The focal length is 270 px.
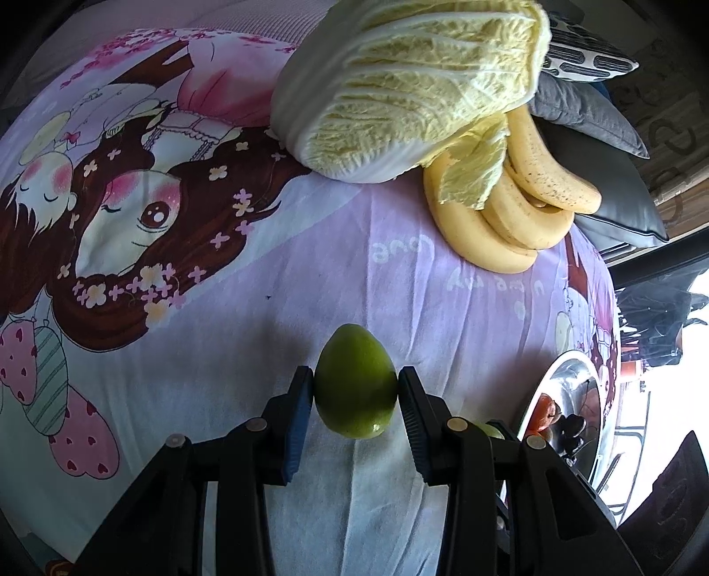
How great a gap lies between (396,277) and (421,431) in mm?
115

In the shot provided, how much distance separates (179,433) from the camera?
0.371 feet

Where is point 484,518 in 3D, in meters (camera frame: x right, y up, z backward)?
(0.029, -0.047, -0.041)

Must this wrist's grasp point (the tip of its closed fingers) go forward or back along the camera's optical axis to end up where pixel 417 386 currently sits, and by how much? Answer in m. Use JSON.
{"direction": "back", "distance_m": 0.028}

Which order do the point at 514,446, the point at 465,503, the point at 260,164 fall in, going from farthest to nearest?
the point at 260,164, the point at 514,446, the point at 465,503

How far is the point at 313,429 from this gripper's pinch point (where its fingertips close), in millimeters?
44

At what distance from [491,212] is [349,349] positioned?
0.476 ft

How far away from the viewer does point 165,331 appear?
0.123 meters

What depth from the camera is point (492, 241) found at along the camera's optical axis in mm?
194

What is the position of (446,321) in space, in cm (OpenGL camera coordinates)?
(6.8, -1.2, -19.0)

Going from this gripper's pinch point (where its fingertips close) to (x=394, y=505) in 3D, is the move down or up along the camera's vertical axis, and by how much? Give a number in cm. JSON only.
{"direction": "down", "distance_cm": 10.1}

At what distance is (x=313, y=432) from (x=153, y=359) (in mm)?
99

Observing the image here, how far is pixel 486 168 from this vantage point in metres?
0.108

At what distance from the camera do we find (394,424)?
0.160 metres

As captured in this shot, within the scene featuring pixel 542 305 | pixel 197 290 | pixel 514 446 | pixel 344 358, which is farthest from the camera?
pixel 542 305

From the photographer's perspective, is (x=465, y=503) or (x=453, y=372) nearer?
(x=465, y=503)

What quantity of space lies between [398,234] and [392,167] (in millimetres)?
53

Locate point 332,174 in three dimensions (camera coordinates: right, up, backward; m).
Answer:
(-0.014, 0.086, -0.164)

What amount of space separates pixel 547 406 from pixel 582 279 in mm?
252

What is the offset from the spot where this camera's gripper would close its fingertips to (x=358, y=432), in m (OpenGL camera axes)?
(0.002, -0.021, 0.021)

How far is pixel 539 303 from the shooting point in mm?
239

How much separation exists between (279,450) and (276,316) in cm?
8.8

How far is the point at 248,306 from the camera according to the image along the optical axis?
0.143 meters

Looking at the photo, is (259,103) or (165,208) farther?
(259,103)

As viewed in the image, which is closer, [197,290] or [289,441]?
[289,441]

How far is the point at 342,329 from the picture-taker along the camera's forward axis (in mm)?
127

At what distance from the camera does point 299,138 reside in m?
0.134
